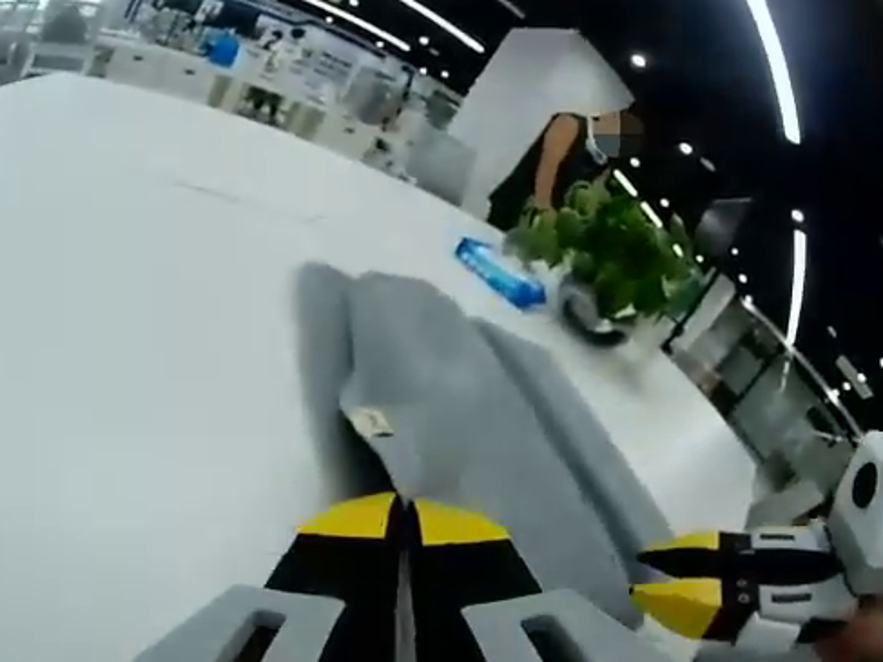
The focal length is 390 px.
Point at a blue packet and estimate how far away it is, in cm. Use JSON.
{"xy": [497, 269], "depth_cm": 61.8}
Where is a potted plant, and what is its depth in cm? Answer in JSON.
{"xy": [626, 265], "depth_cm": 58.6}
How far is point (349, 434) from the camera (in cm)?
21.3
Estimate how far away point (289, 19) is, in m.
3.88
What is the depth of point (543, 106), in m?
2.79
